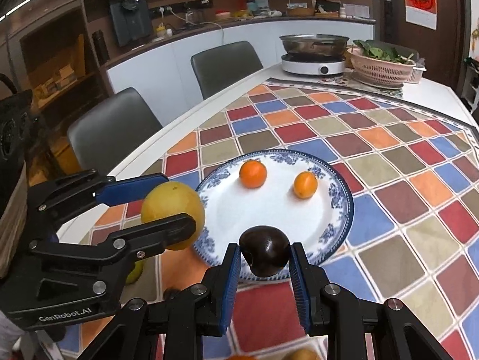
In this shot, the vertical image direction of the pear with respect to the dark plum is up.
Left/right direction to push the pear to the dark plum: right.
